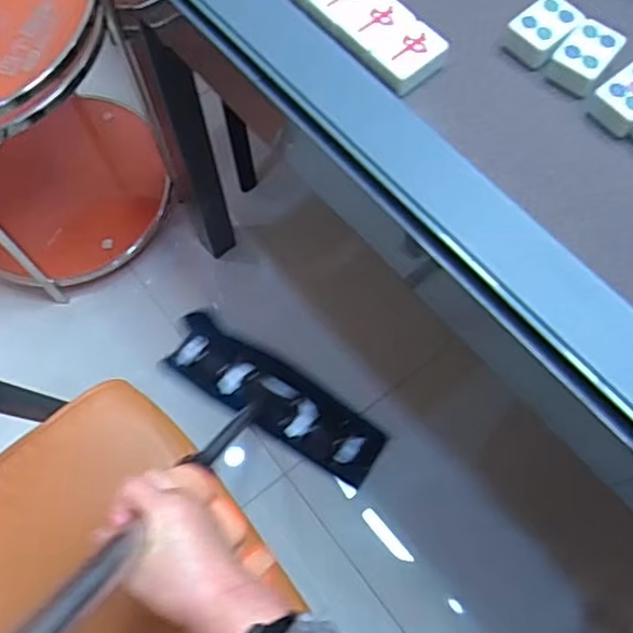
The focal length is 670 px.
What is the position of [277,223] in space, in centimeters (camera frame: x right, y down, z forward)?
(-8.6, -20.3, 144.4)

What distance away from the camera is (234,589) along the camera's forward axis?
0.443 meters

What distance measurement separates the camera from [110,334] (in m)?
1.364

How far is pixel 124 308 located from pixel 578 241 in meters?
1.036

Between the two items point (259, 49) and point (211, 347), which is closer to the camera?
point (259, 49)

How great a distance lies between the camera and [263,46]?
0.607m

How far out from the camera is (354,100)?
581 millimetres

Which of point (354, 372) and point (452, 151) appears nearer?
point (452, 151)

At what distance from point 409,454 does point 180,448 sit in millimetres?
609

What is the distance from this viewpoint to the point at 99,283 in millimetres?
1395

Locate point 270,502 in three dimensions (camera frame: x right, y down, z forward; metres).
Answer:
(-0.086, 0.347, 1.240)

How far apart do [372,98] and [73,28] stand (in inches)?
22.53

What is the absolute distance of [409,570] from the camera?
1.272 m

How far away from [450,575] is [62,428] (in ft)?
2.775

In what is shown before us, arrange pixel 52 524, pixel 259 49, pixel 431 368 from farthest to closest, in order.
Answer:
1. pixel 431 368
2. pixel 52 524
3. pixel 259 49

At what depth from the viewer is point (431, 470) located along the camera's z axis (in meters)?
1.281

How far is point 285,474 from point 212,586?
2.644ft

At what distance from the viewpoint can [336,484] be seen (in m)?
1.225

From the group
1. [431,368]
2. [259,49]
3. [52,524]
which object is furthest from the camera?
[431,368]

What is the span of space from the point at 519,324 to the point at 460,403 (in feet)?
2.466

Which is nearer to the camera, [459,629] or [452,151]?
[452,151]

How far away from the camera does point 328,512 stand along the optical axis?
122.4 cm

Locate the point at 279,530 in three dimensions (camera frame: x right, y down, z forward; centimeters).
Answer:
(-6.9, 39.8, 123.7)
